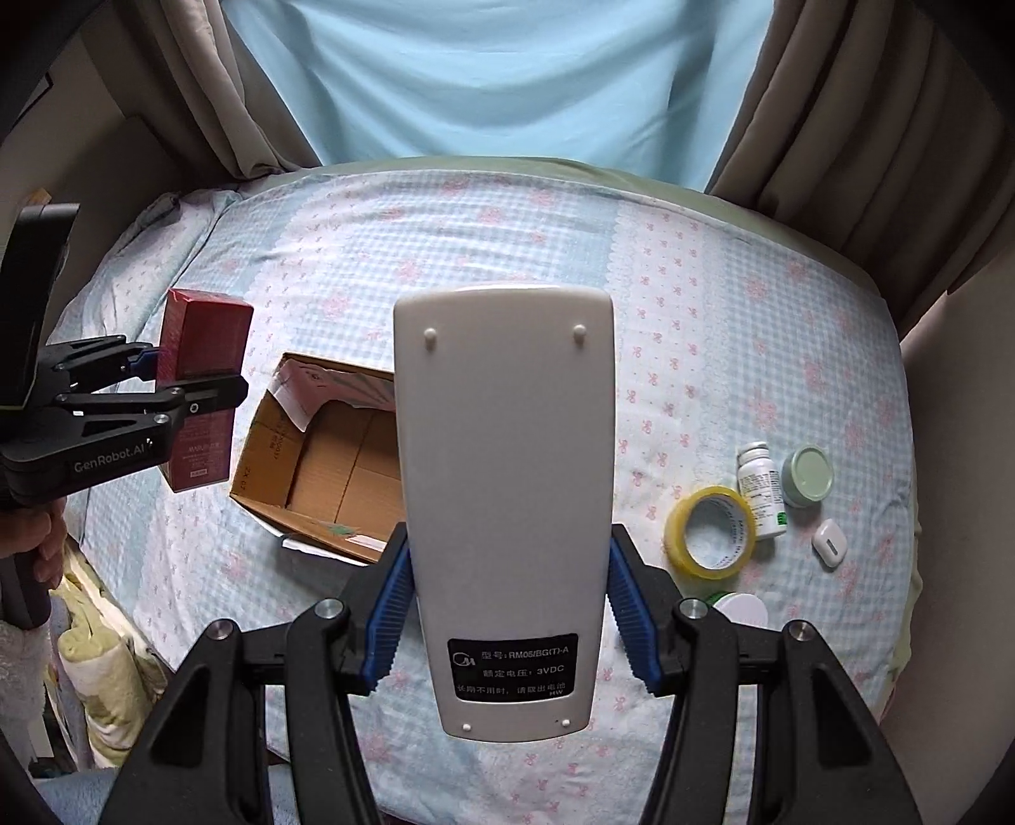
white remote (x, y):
(x=508, y=508)
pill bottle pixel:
(x=762, y=495)
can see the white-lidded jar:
yes
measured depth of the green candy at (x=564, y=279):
no green candy in this image
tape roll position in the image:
(x=711, y=532)
